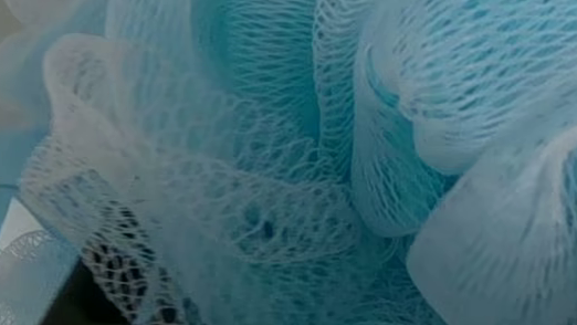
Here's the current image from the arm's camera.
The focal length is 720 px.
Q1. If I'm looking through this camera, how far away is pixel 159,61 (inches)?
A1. Pixel 159,61 is at a depth of 3.5 in.

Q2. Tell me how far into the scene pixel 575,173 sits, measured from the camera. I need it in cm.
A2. Looking through the camera, pixel 575,173 is about 8.0 cm away.

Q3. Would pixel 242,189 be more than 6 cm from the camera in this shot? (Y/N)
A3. Y

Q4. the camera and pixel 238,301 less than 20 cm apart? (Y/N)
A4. Y

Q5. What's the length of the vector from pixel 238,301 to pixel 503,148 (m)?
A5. The vector from pixel 238,301 to pixel 503,148 has a length of 0.037 m.

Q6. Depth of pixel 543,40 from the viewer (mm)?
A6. Pixel 543,40 is at a depth of 80 mm.

